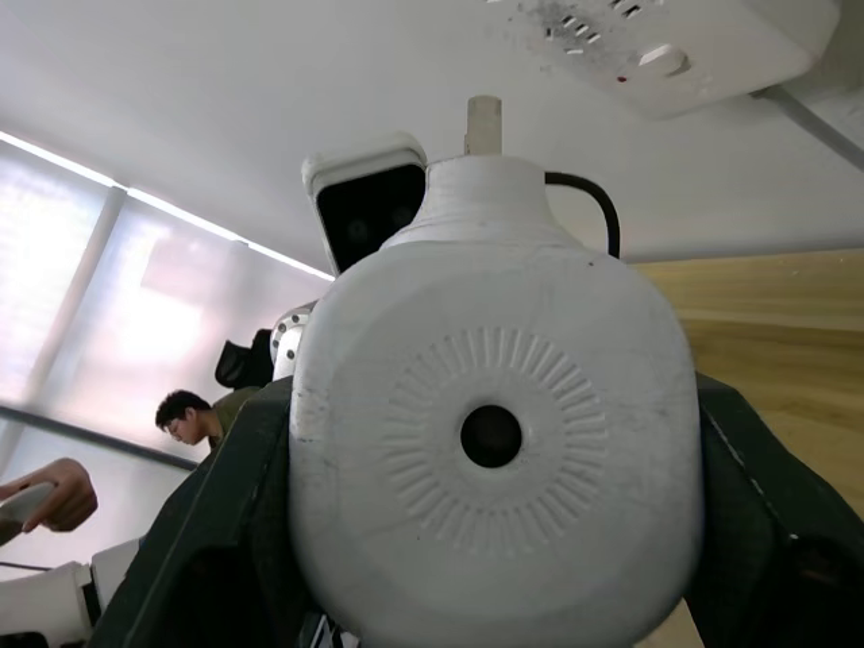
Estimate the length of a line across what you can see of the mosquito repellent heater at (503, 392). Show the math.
Real size ~ 5.5 cm
Opposite edges: (293, 392), (695, 392)
Apparent size = 695 - 293 = 402 px
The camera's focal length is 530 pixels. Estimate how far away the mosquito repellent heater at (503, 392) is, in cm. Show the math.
Depth = focal length * real size / apparent size = 530 * 5.5 / 402 = 7.3 cm
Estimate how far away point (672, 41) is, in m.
0.20
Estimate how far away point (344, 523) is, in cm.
6.8
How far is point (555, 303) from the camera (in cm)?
7.2
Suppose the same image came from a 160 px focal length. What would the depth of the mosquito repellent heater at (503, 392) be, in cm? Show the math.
Depth = focal length * real size / apparent size = 160 * 5.5 / 402 = 2.2 cm
